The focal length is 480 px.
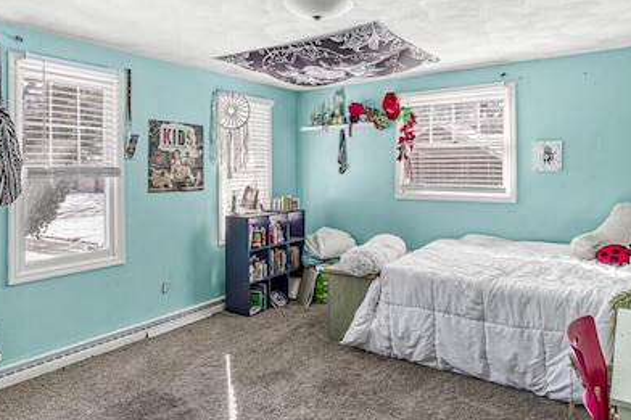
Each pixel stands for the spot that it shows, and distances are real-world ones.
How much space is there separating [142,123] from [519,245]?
11.2ft

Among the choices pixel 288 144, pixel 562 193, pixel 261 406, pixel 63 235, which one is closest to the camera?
pixel 261 406

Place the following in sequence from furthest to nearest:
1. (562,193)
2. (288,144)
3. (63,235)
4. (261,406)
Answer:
(288,144)
(562,193)
(63,235)
(261,406)

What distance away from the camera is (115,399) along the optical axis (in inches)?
117

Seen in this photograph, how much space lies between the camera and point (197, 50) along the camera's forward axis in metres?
3.76

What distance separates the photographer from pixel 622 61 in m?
4.07

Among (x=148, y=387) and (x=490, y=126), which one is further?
(x=490, y=126)

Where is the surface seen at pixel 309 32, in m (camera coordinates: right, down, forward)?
(-0.05, -1.29, 3.41)

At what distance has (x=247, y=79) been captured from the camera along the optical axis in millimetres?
4989

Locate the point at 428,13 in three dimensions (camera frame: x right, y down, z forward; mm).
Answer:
(714, -1251, 3006)

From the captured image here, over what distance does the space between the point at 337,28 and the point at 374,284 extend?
1894mm

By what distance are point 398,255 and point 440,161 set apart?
1.30 meters

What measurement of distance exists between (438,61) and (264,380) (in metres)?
3.06

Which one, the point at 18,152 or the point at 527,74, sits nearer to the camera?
the point at 18,152

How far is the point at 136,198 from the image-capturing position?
3912 mm

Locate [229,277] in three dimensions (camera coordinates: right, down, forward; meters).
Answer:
(-0.85, 0.65, 4.74)

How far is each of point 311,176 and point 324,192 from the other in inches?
10.2

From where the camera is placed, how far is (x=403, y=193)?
5.20 meters

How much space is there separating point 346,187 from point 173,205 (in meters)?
2.10

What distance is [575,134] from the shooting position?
4319 millimetres

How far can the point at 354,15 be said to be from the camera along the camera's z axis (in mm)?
2965

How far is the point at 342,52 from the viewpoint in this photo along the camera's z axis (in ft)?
12.4

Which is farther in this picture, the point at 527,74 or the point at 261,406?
the point at 527,74
